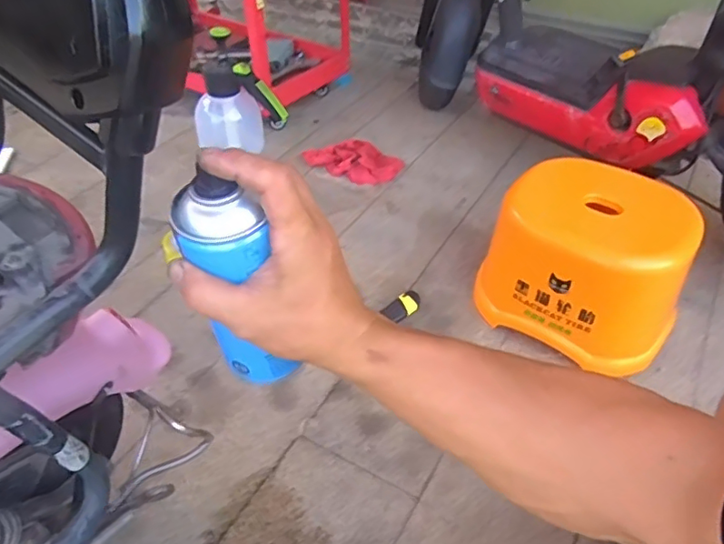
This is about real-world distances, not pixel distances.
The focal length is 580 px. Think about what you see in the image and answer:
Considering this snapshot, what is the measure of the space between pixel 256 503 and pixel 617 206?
68.2cm

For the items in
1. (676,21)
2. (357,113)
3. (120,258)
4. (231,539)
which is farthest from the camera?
(357,113)

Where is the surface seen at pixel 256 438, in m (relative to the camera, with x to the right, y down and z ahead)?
(-0.155, 0.246, 0.858)

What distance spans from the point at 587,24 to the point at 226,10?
1076mm

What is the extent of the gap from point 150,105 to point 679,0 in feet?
4.48

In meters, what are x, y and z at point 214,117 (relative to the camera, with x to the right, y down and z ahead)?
(-0.301, -0.315, 1.189)

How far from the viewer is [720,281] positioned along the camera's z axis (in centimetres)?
105.3

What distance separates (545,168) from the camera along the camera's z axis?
3.172ft

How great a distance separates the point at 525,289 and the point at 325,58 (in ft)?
3.12

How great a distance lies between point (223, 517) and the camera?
775 millimetres

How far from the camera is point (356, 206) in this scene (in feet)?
4.05

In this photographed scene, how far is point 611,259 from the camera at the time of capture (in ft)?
2.74

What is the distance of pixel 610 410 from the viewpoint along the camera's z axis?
1.030 feet

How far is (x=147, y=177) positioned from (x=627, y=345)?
1.03 meters

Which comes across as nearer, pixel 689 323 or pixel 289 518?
pixel 289 518

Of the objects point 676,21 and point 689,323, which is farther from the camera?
point 676,21

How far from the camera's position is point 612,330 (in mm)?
876

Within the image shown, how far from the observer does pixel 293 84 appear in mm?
1559

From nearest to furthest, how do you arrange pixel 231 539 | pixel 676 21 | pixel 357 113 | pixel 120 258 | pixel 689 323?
1. pixel 120 258
2. pixel 231 539
3. pixel 689 323
4. pixel 676 21
5. pixel 357 113

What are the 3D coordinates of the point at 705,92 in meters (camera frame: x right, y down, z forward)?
(0.569, -0.297, 0.965)

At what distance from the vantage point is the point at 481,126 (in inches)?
59.23

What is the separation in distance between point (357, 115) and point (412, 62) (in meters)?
0.30
